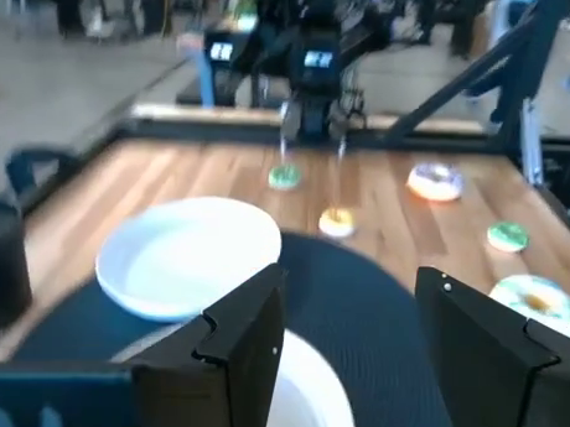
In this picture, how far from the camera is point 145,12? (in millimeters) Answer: About 4668 millimeters from the camera.
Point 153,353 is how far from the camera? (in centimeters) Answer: Estimated at 6 centimeters.
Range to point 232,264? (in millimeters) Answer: 459 millimeters, roughly.
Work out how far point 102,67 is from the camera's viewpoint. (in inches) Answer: Approximately 174 inches.
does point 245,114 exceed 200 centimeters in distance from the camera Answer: no
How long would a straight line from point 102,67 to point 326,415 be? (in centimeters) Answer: approx 486 centimeters
